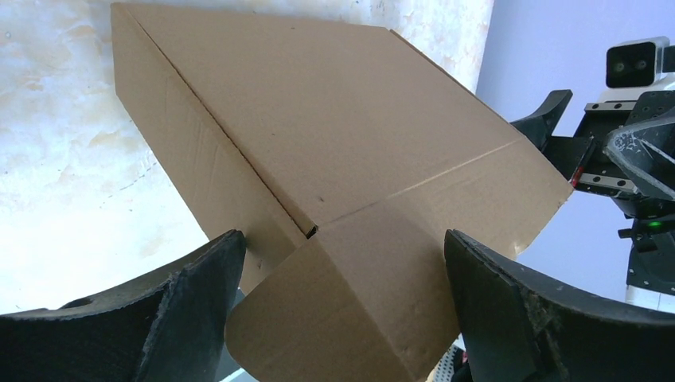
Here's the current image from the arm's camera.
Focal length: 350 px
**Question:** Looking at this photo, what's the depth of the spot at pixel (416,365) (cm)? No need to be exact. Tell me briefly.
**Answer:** Depth: 11 centimetres.

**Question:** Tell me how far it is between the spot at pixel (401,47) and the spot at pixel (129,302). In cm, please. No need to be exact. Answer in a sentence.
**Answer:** My estimate is 34 centimetres.

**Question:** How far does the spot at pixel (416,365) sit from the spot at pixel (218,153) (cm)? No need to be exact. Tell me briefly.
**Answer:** Looks like 11 centimetres.

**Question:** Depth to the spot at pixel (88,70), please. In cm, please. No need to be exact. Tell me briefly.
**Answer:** Depth: 23 centimetres.

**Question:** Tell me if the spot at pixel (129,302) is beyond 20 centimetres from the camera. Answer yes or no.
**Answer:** No

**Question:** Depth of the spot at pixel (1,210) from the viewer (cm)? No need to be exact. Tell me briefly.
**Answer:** Looks like 22 centimetres.

